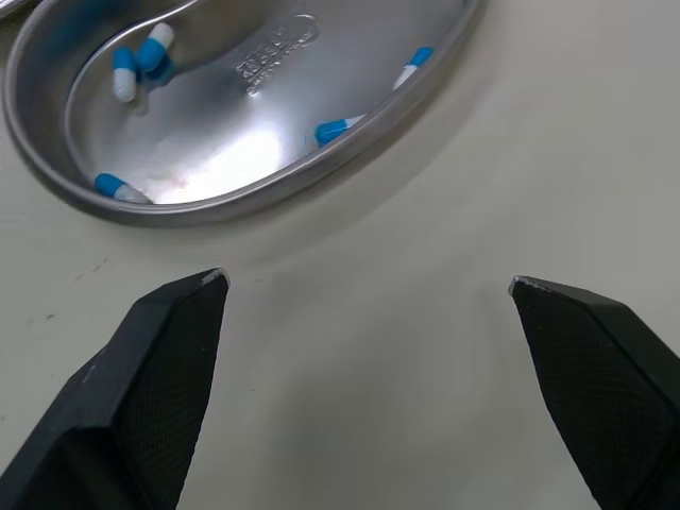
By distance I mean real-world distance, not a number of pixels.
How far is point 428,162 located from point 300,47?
2.70 inches

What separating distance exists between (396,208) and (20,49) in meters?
0.14

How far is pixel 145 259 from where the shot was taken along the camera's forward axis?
136 millimetres

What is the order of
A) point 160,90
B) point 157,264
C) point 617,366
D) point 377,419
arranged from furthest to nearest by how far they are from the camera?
point 160,90
point 157,264
point 377,419
point 617,366

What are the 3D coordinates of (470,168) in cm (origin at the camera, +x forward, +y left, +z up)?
(13.8, -4.3, 3.0)

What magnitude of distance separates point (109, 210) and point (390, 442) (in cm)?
10.1

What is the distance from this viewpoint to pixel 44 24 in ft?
0.46

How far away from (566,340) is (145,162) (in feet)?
0.47

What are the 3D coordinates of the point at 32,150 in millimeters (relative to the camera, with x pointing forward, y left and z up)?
(123, 93, 32)

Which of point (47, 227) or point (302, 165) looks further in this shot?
point (47, 227)

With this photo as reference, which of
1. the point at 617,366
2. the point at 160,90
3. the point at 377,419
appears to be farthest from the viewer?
the point at 160,90

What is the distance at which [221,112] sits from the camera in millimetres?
152

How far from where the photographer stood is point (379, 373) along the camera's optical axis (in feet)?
0.38

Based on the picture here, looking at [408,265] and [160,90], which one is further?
[160,90]

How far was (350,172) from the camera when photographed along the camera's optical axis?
5.54 inches

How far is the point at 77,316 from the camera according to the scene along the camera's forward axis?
13.2 cm

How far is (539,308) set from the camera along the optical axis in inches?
3.56

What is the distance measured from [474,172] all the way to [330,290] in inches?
2.43

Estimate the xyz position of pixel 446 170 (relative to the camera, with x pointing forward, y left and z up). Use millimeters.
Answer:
(138, -35, 29)

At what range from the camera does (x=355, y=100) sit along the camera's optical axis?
0.15m

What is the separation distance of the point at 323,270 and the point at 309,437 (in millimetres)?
48

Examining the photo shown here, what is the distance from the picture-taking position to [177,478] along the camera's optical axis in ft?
0.23
